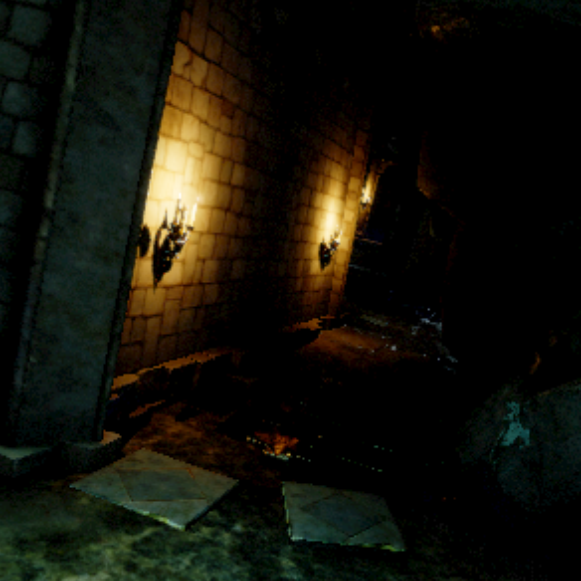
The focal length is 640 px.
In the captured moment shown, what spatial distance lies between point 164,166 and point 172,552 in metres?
4.16

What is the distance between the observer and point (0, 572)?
14.8 ft

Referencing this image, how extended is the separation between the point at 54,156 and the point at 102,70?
0.84 metres

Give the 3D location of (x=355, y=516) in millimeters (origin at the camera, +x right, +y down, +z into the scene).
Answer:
(678, 2242, 6140)

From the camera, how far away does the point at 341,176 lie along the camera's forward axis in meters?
13.7

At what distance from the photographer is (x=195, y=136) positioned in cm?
795

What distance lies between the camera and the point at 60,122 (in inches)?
228

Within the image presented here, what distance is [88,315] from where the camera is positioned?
6109 mm

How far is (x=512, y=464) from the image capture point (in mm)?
6424

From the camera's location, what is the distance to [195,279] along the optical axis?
28.4ft

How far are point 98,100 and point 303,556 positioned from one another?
428 centimetres

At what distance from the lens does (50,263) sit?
5.93 meters

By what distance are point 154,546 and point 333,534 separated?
5.17ft

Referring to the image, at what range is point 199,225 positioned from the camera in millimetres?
8451

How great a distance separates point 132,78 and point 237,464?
13.1 feet

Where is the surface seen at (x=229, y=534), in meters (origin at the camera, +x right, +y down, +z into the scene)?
(-0.46, 2.10, 5.52)

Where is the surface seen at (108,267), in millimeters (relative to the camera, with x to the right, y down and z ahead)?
(-1551, -175, 6123)
